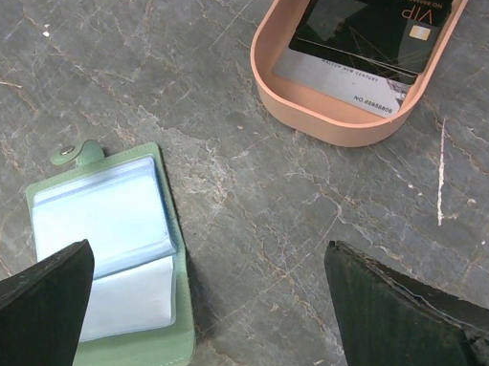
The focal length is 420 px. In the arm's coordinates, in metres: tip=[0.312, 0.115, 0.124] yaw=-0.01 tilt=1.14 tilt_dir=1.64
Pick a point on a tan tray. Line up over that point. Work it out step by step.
Tan tray: pixel (331, 122)
Spot straight below the gripper: (242, 273)
Error right in the picture ≈ 0.055 m
Error up in the picture ≈ 0.079 m
Picture right, in the arm's axes = (cos(yaw), sin(yaw)) = (cos(-0.01), sin(-0.01)) = (1.000, -0.010)
Picture up, in the arm's axes = (-sin(yaw), cos(yaw)) = (0.010, 1.000)
Move = error right * picture right + error up * picture up = 0.055 * (1.000, -0.010) + 0.079 * (0.010, 1.000) = (0.056, 0.078) m
Goal = tip + move = (0.312, 0.115) + (0.056, 0.078) = (0.368, 0.193) m
Distance to move = sqrt(0.056^2 + 0.078^2) = 0.096 m
Lined up before the move (within 0.02 m)? 0.096 >= 0.02, so no
